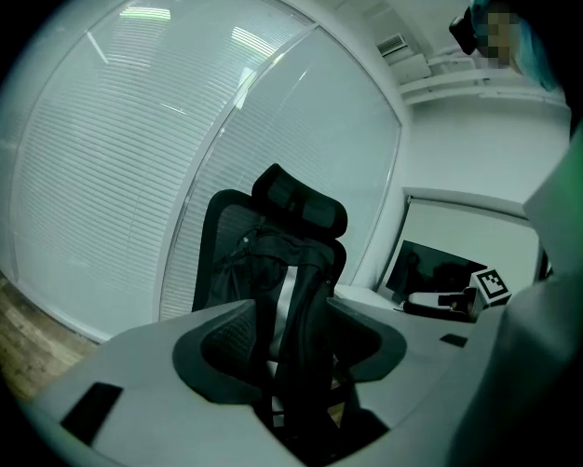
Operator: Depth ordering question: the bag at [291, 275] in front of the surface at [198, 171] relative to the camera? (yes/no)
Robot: Yes.
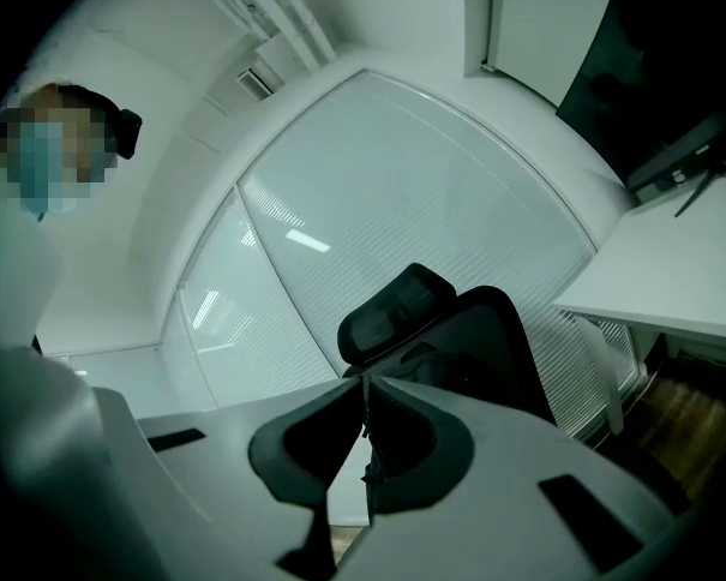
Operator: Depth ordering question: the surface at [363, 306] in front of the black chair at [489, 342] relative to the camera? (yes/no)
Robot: No.
